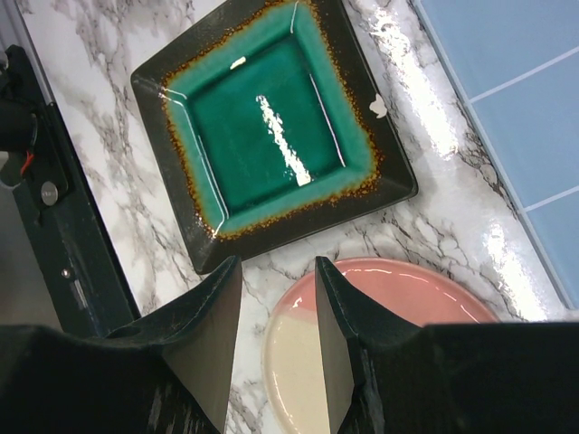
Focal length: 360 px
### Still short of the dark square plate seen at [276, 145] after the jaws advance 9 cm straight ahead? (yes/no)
yes

